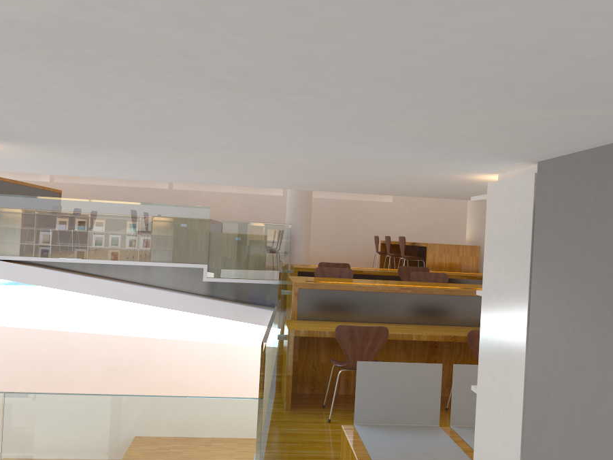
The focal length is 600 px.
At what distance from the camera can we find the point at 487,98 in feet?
3.20

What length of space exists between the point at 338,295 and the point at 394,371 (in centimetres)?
194

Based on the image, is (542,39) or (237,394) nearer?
(542,39)

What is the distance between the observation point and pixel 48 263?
7911mm

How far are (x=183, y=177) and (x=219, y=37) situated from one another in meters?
2.13

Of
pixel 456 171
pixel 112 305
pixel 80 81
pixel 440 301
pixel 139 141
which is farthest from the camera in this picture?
pixel 112 305

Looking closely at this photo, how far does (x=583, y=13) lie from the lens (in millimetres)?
603

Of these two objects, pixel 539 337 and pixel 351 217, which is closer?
pixel 539 337

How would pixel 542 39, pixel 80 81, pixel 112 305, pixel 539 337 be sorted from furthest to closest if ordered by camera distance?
pixel 112 305, pixel 539 337, pixel 80 81, pixel 542 39

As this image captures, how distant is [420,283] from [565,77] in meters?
4.96

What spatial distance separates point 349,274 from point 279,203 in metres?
6.03

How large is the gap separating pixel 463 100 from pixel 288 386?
3787mm

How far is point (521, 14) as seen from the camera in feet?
2.02

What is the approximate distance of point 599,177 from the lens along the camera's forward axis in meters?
1.36

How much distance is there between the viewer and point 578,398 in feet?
4.55

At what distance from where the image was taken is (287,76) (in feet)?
2.99

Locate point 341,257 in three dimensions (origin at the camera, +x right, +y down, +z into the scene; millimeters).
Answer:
(702, 547, 11944)

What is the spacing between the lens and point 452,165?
184 centimetres

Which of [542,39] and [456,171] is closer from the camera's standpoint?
[542,39]

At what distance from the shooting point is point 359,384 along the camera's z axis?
3140 mm

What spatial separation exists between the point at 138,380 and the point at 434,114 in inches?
451

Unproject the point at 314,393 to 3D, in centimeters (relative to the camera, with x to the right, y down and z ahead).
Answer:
(7, 136, 501)

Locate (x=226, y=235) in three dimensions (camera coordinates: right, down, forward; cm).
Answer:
(-107, 7, 805)
